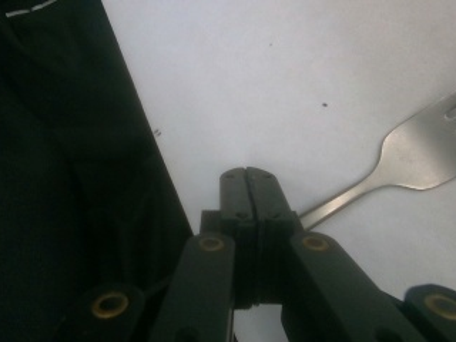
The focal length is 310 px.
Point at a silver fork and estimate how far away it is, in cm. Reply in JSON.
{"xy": [435, 146], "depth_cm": 10.2}
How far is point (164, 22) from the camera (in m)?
0.132
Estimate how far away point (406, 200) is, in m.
0.102
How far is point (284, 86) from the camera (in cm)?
11.7
